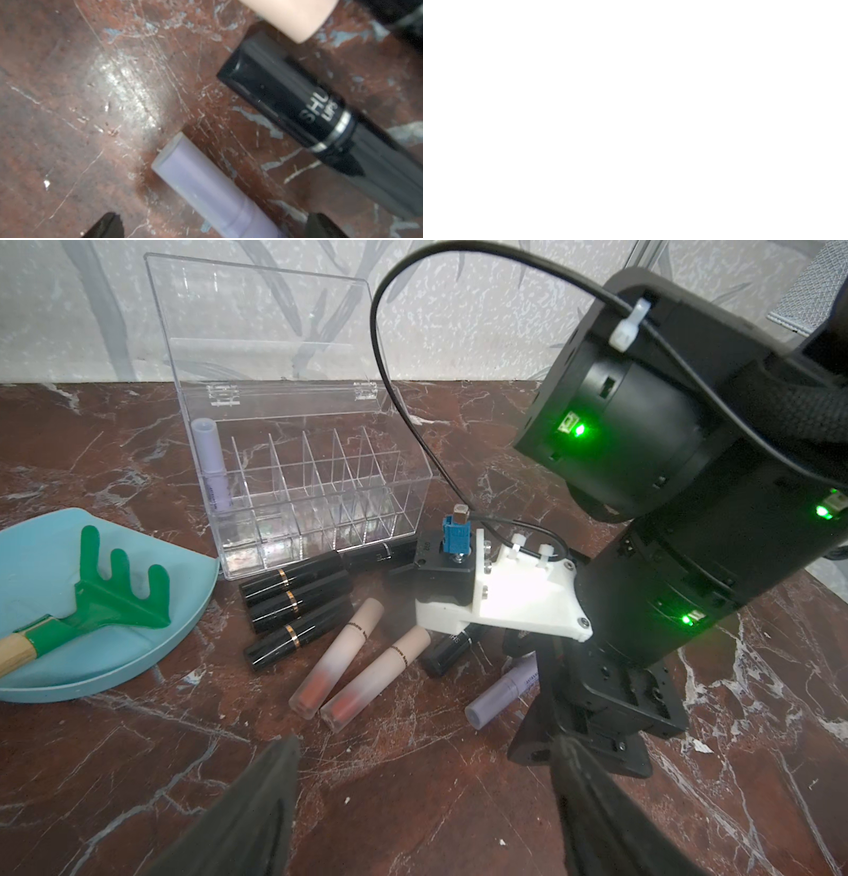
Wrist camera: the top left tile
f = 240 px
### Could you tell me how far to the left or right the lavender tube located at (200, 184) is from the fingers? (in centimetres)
0.5 centimeters left.

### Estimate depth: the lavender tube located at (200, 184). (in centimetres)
Approx. 9.1 centimeters.

